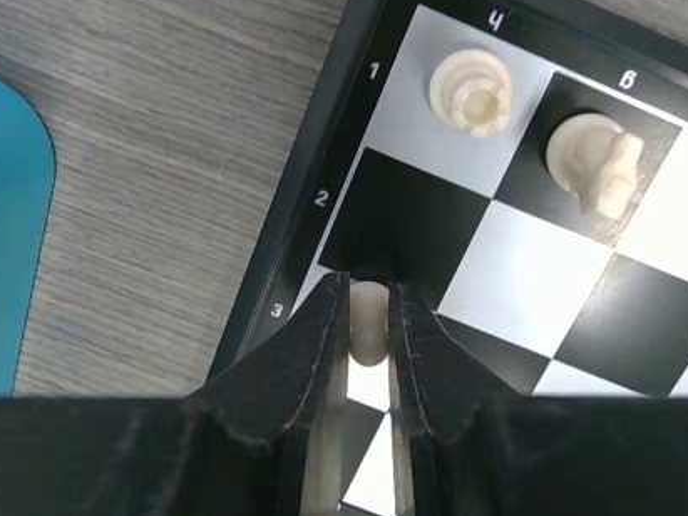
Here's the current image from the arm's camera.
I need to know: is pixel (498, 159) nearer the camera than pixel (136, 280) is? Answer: Yes
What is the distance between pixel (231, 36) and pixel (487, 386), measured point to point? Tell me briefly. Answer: 11.0 centimetres
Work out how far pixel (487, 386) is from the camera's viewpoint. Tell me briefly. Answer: Estimated at 8.6 centimetres.
